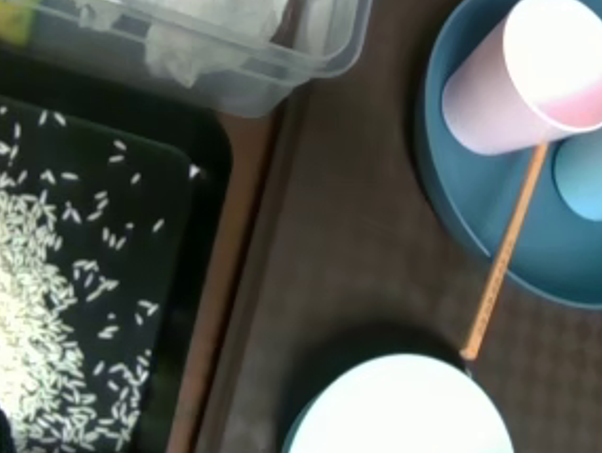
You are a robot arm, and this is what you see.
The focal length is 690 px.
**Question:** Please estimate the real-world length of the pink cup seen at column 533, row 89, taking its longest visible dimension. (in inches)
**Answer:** 3.8 inches

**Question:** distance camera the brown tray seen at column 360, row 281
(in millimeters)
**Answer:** 378 millimeters

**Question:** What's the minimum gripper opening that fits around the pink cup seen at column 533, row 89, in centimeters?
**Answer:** 7.0 centimeters

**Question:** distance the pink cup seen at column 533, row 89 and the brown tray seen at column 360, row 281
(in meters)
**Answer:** 0.137 meters

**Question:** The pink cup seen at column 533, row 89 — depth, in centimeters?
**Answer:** 35.6 centimeters

